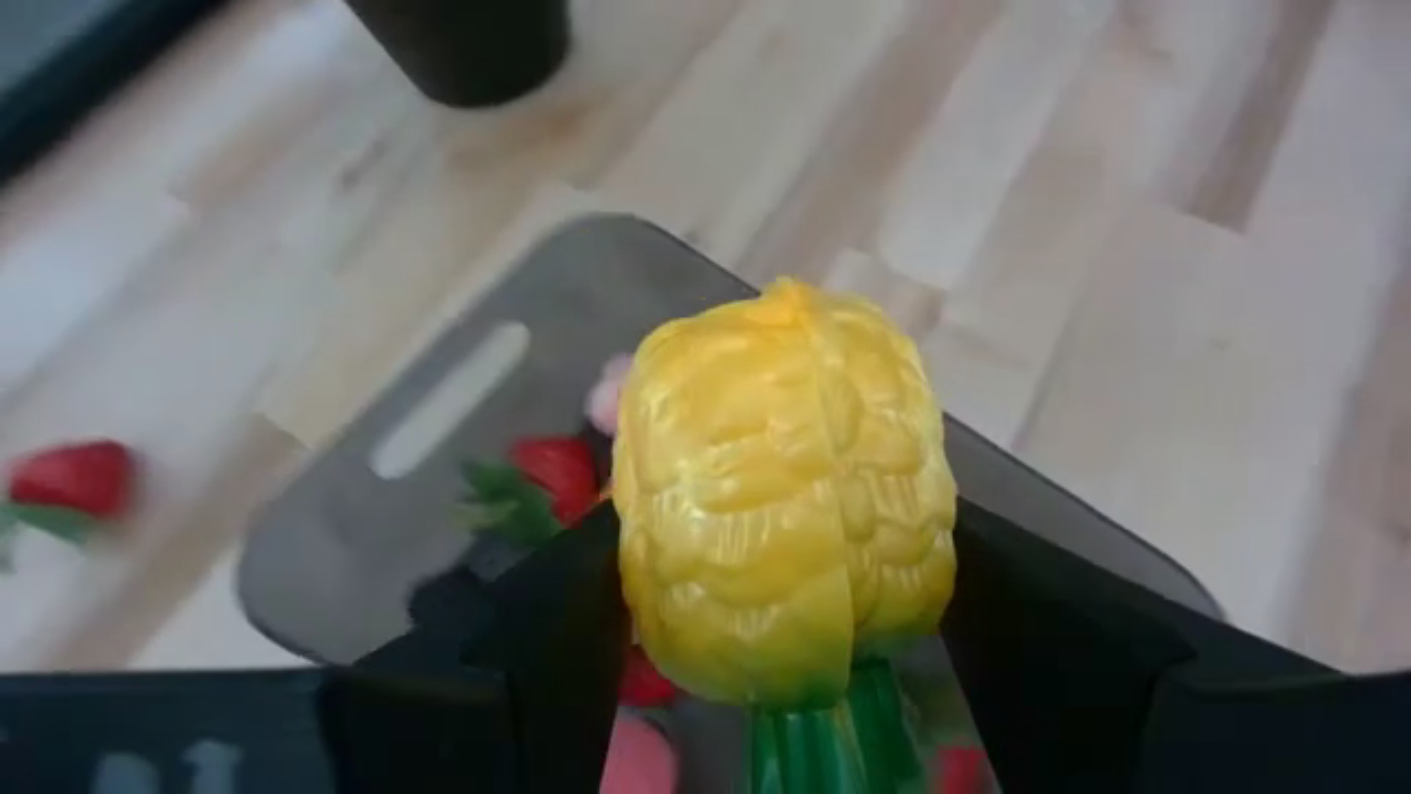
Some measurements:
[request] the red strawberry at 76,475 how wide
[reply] 2.3 centimeters
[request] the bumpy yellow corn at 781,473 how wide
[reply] 4.3 centimeters
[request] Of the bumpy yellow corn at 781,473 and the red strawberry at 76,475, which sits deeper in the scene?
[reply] The red strawberry
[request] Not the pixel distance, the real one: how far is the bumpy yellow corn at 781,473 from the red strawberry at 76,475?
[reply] 27.8 centimeters
